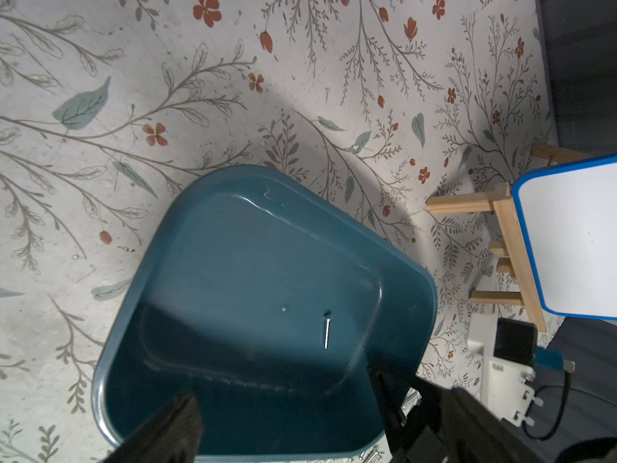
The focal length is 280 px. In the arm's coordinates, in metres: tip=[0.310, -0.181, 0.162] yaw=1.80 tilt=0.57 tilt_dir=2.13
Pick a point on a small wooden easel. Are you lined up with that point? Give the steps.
Small wooden easel: at (494, 200)
Going straight down, the gripper lands at: (219, 267)
Offset right in the image ≈ 0.223 m
Offset up in the image ≈ 0.040 m
Image right, in the arm's axes = (cos(yaw), sin(yaw)) = (cos(1.80), sin(1.80)) = (-0.227, 0.974)
Image up, in the arm's axes = (-sin(yaw), cos(yaw)) = (-0.974, -0.227)
Move = offset right * image right + offset up * image up = 0.223 * (-0.227, 0.974) + 0.040 * (-0.974, -0.227) = (-0.090, 0.208) m
Goal = tip + move = (0.310, -0.181) + (-0.090, 0.208) = (0.220, 0.027) m
Distance to move = sqrt((-0.090)^2 + 0.208^2) = 0.227 m
Lined up (within 0.02 m)? 0.227 >= 0.02, so no
